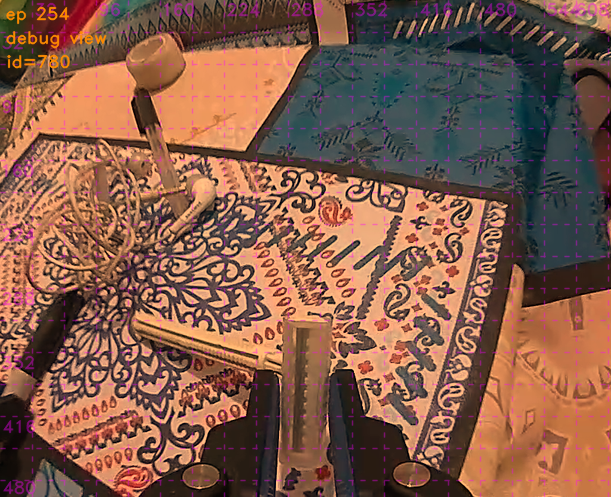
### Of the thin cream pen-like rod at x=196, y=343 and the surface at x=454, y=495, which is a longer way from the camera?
I'd go with the thin cream pen-like rod at x=196, y=343.

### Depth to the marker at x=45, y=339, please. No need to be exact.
Close to 7 inches.

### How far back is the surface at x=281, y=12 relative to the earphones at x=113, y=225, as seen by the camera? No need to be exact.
I'd say 5 inches.

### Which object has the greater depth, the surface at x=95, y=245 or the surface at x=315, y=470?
the surface at x=95, y=245

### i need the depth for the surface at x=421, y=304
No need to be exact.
Estimated at 7 inches.

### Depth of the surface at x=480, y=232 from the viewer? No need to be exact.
7 inches from the camera.

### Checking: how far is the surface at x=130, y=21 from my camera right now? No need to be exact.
The camera is 16 inches from the surface at x=130, y=21.

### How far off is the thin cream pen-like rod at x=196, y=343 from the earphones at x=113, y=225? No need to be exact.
The distance is about 3 inches.

